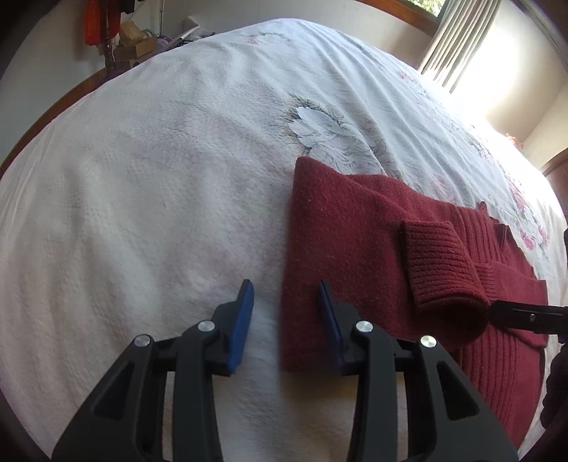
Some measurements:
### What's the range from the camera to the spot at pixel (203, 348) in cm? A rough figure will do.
Roughly 7 cm.

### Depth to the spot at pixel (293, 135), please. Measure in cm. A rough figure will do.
Close to 21 cm.

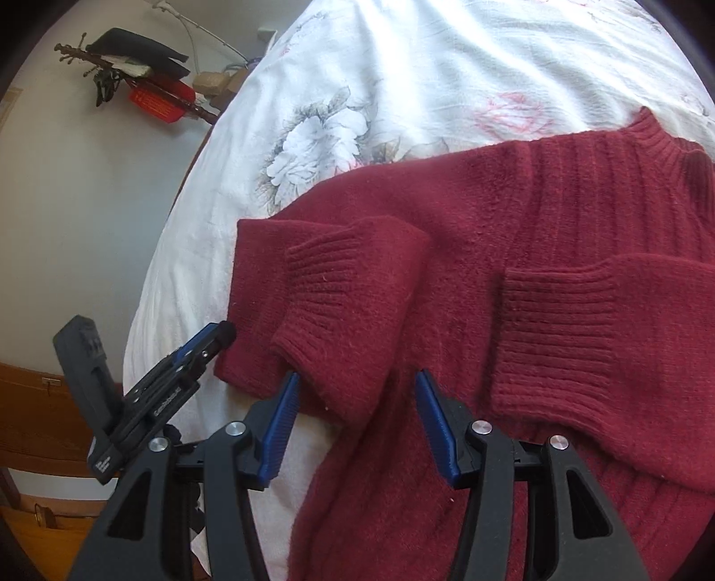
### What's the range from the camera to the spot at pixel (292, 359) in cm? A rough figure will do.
Roughly 14 cm.

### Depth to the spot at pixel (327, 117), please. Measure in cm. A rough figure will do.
Close to 26 cm.

